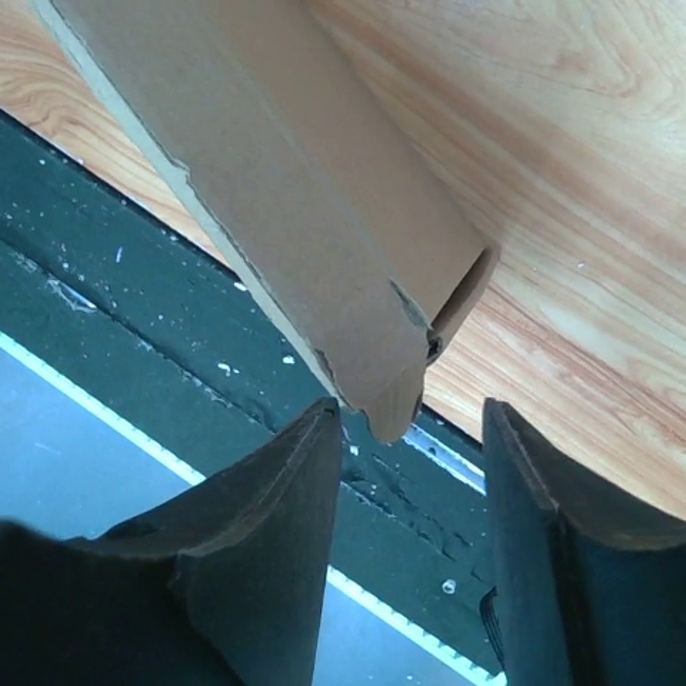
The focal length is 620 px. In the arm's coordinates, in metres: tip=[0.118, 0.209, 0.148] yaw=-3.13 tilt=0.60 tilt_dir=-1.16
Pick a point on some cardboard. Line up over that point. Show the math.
Cardboard: at (286, 160)
Going straight down, the gripper lands at: (402, 393)
Offset right in the picture ~ -0.030 m
Offset up in the picture ~ 0.058 m
Picture right, in the arm's axes = (cos(yaw), sin(yaw)) = (cos(-3.13), sin(-3.13)) = (-1.000, -0.012)
Picture up, in the arm's axes = (-sin(yaw), cos(yaw)) = (0.012, -1.000)
Move = offset right * picture right + offset up * picture up = -0.030 * (-1.000, -0.012) + 0.058 * (0.012, -1.000) = (0.031, -0.058) m
Goal = tip + move = (0.118, 0.209) + (0.031, -0.058) = (0.149, 0.151) m
Length of the move = sqrt(0.031**2 + (-0.058)**2) = 0.066 m
Already lined up (within 0.02 m)? 0.066 >= 0.02, so no
